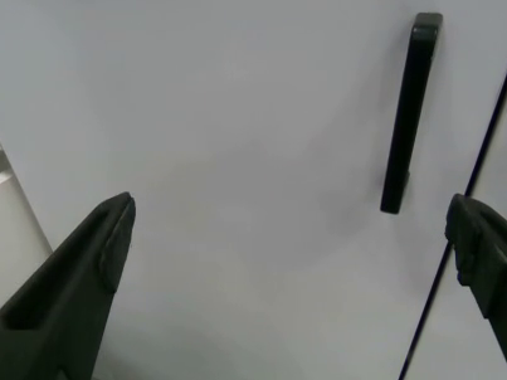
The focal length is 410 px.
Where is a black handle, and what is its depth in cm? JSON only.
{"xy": [427, 20], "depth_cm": 18.3}
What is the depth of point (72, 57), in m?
0.288
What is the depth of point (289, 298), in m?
0.349
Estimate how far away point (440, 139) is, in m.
0.221
